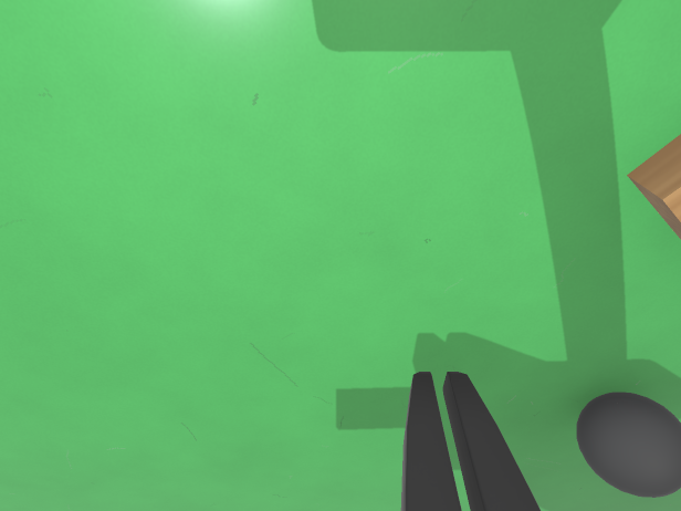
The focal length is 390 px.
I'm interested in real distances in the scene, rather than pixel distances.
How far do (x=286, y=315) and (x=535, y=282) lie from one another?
3.43 inches

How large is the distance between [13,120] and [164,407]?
123mm

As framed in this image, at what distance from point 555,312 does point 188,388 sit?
14.7cm

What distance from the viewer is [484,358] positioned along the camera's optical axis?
0.156 meters

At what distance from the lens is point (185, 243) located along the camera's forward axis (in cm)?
11.7

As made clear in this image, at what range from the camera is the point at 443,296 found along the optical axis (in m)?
0.135

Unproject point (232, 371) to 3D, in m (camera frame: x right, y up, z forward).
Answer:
(-0.043, -0.046, 0.154)

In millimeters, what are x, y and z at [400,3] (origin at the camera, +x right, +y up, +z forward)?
(13, 54, 82)

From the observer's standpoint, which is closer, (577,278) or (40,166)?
(40,166)

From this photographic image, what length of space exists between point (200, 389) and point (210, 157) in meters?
0.104

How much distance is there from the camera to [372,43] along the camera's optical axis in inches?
3.42

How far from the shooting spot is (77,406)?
0.539ft

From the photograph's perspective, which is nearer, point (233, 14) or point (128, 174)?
point (233, 14)

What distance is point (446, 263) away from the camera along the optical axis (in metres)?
0.126

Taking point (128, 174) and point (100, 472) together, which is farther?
point (100, 472)

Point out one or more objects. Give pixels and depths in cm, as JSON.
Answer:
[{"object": "ball", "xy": [635, 445], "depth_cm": 14.6}]

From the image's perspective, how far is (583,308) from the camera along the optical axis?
0.141 metres

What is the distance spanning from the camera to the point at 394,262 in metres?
0.125
